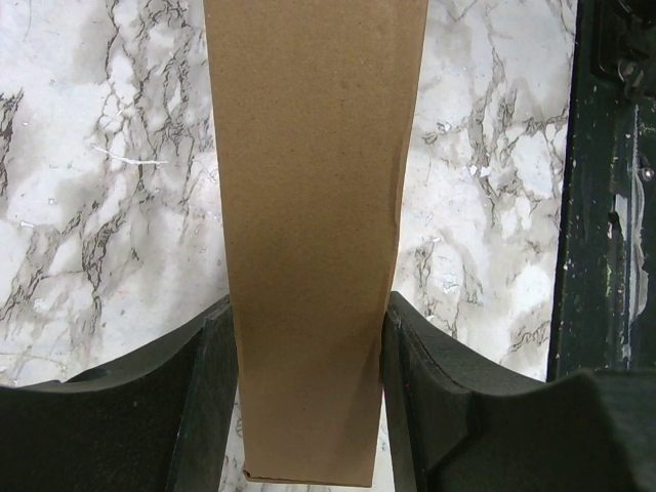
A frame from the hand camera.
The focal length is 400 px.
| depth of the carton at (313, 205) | 110 mm |
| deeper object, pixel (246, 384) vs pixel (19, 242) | pixel (19, 242) |
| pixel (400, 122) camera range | 100 mm |
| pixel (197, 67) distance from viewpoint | 261 mm |
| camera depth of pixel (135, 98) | 246 mm |
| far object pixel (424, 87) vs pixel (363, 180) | pixel (424, 87) |
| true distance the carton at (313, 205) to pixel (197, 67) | 203 mm |
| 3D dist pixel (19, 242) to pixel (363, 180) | 206 mm |
